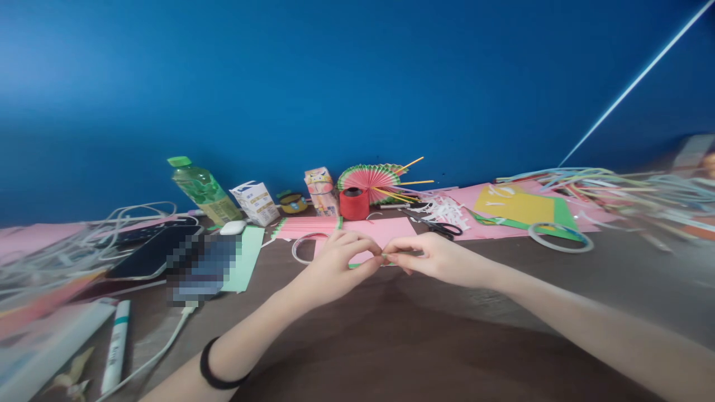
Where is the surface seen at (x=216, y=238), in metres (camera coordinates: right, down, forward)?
(-0.308, 0.108, 0.410)

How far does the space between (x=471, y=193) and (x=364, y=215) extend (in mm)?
309

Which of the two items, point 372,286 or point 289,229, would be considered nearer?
point 372,286

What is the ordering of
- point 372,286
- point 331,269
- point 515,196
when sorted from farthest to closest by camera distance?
point 515,196 → point 372,286 → point 331,269

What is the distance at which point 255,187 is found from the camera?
369mm

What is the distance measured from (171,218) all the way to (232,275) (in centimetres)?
32.4

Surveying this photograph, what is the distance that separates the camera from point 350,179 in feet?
1.352

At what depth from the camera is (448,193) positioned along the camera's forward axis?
0.498 metres

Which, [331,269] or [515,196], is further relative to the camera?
[515,196]

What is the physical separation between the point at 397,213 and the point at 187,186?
44.9 centimetres

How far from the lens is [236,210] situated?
0.435 metres

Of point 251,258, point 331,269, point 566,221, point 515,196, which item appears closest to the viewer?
point 331,269

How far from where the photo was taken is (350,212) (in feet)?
1.344

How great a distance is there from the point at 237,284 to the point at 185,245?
0.158m

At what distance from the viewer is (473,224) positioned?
38.8 centimetres

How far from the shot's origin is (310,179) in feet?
1.434

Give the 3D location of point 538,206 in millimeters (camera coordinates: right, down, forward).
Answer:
(443, 11, 421)

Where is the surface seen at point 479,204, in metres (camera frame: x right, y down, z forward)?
(0.320, 0.006, 0.445)

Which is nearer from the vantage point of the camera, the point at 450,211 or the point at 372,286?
the point at 372,286

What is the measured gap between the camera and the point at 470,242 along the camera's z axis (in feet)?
1.144

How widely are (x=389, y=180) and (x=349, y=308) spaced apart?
31.8cm

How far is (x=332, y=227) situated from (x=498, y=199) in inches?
16.73

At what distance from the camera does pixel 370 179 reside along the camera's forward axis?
0.402 meters
